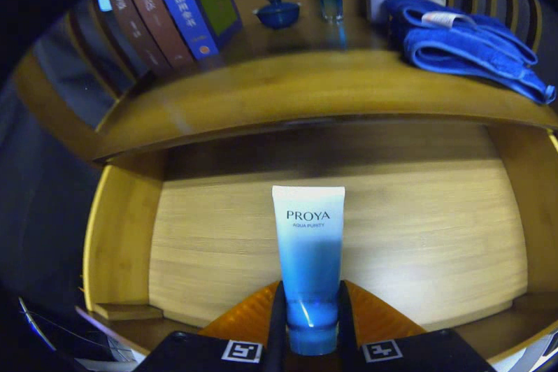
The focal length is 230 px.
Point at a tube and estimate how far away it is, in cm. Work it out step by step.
Location: (308, 255)
Edges: (281, 270), (341, 271)
Apparent size = √((341 − 281)² + (271 − 270)²) = 60 px
True size ≈ 3.5 cm
Depth = focal length × true size / apparent size = 230 × 3.5 / 60 = 13.4 cm
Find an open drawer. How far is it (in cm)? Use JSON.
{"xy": [435, 227], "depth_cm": 22.0}
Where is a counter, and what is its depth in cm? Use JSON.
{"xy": [295, 84], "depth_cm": 16.9}
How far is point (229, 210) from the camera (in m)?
0.26
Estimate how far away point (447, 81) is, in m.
0.15
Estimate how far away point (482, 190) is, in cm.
22.8
